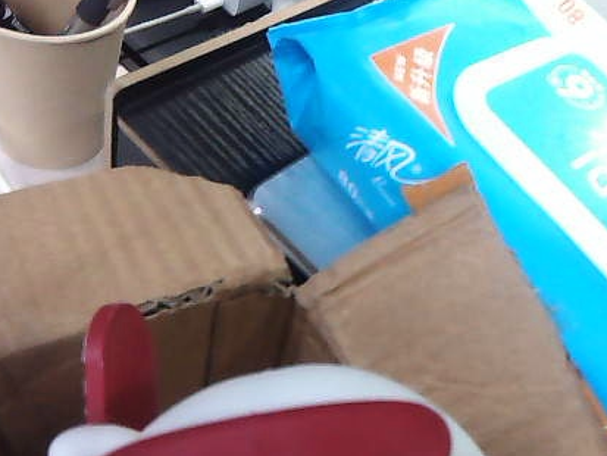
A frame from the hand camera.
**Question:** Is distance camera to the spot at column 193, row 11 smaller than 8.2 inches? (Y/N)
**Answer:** N.

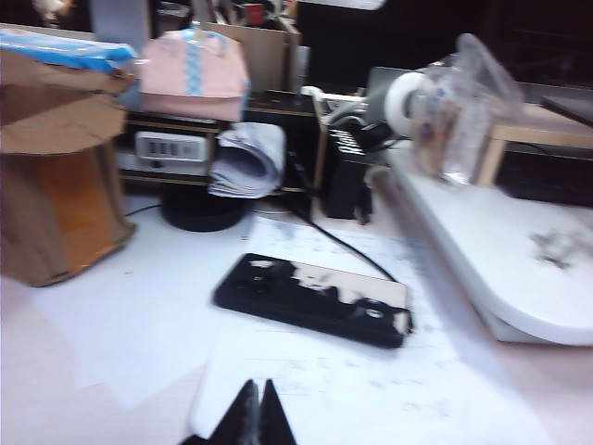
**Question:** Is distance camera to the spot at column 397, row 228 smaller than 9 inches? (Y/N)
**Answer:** N.

